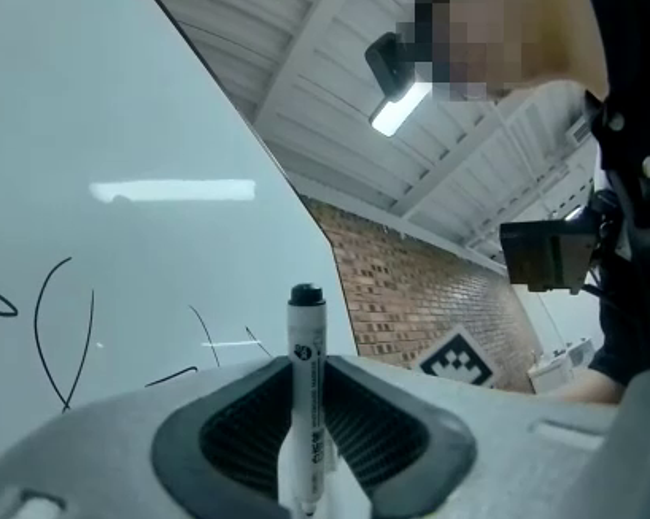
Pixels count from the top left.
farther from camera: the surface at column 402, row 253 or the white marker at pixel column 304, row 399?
surface at column 402, row 253

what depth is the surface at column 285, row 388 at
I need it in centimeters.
10

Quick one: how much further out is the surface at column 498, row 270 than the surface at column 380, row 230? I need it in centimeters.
155

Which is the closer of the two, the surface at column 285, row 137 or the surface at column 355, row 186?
surface at column 285, row 137

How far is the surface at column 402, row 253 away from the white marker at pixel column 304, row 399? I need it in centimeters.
252

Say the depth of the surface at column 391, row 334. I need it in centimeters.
178

